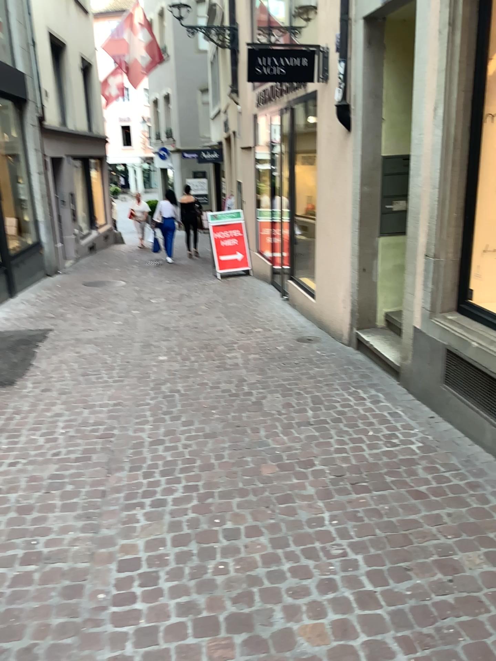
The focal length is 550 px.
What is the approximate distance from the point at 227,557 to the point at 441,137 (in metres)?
2.67

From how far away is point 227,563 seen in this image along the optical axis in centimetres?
229

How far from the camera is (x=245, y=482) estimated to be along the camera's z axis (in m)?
2.92

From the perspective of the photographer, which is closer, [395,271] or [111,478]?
[111,478]

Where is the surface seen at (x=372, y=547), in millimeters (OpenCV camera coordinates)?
(531, 952, 2332)

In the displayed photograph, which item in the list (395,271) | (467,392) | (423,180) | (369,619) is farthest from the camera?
(395,271)

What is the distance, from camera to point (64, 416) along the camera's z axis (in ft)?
12.9

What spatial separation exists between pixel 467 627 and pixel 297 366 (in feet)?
9.66

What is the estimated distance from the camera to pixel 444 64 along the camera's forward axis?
3.27m

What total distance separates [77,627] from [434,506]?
1636 mm

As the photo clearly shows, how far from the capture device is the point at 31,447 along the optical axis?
11.4ft

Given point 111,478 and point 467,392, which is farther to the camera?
point 467,392

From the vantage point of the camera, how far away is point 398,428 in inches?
136

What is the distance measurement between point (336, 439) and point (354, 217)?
7.37 ft

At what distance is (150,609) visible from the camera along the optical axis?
2.06 metres

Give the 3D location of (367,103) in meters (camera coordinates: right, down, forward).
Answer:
(0.99, -1.83, 4.55)

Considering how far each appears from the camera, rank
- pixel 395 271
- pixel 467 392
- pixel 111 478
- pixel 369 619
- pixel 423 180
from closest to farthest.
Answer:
pixel 369 619 < pixel 111 478 < pixel 467 392 < pixel 423 180 < pixel 395 271

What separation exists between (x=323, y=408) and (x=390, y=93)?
2837mm

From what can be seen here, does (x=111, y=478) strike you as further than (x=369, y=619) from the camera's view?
Yes

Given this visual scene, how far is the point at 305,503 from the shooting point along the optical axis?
8.87 feet

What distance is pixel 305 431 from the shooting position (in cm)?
351

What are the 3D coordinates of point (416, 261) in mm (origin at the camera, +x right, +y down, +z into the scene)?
(1146, -424, 3725)

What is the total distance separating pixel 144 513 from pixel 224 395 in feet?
5.13
